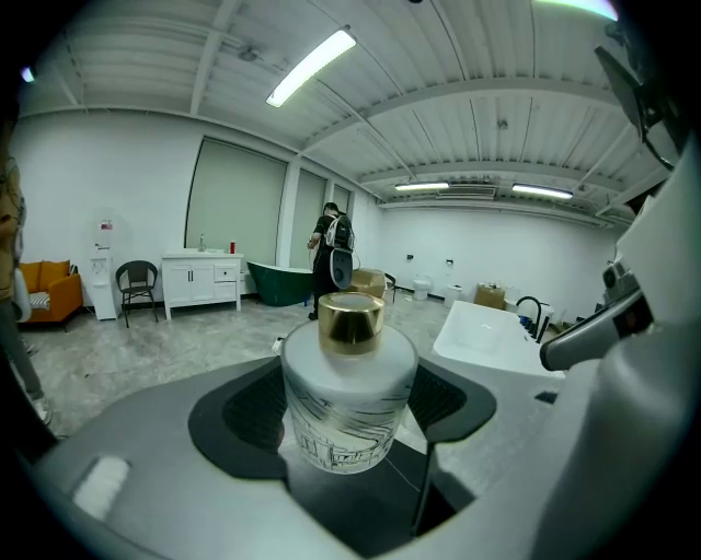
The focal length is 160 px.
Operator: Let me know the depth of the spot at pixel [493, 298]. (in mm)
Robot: 2828 millimeters
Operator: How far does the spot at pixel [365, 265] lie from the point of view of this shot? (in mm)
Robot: 5022 millimeters
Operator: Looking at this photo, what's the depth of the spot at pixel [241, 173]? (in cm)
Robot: 219.4 centimeters
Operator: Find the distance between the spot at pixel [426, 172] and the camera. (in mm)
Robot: 2781 millimeters
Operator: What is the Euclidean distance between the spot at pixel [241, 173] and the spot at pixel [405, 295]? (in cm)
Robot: 453.9 centimeters
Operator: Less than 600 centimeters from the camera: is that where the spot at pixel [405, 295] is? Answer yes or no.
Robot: yes
